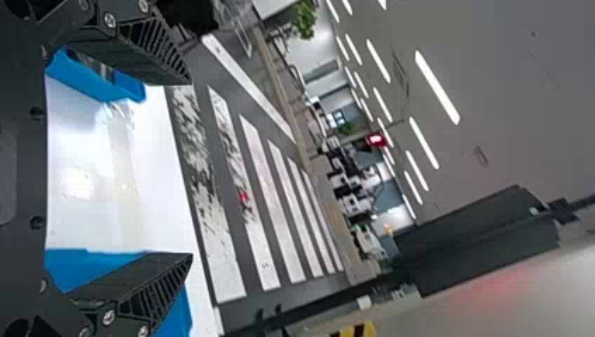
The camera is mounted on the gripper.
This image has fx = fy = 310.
Camera-to-pixel (545, 162) range (metres)?
2.83 m

Is it pixel (560, 113) or pixel (272, 27) that's closer to the camera?
pixel (560, 113)

camera to pixel (402, 322) distance pls
Give it in metres.
2.09 m

What is the depth value of pixel (264, 30) (metres)?
8.63 m

Of pixel (452, 240) and pixel (550, 160), which sits deeper in the scene?
pixel (550, 160)

dist pixel (272, 27) to pixel (402, 322) (metres)?
8.39 m

